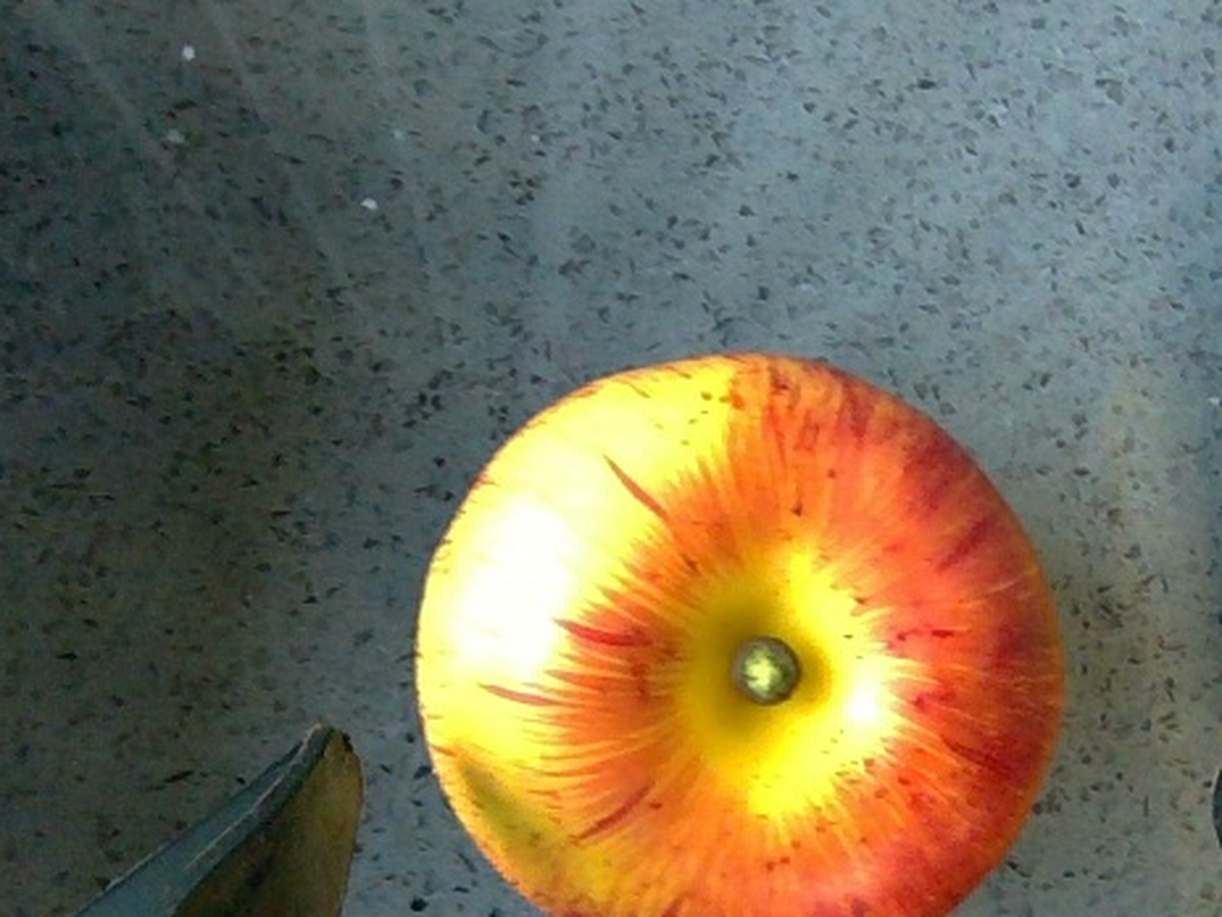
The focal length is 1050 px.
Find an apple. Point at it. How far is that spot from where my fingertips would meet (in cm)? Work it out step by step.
Where the fingertips would meet: pixel (774, 766), depth ≈ 10.2 cm
Apple: pixel (738, 665), depth ≈ 10.6 cm
Forward = object depth − fingertip depth = 10.6 − 10.2 = 0.4 cm
Right of the fingertips ≈ -0.3 cm
Down from the fingertips ≈ -0.9 cm
Distance = √(forward² + right² + down²) = √(0.4² + (-0.3)² + (-0.9)²) = 1.0 cm
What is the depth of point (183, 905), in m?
0.07
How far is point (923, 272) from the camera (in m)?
0.18
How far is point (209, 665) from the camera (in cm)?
15.9
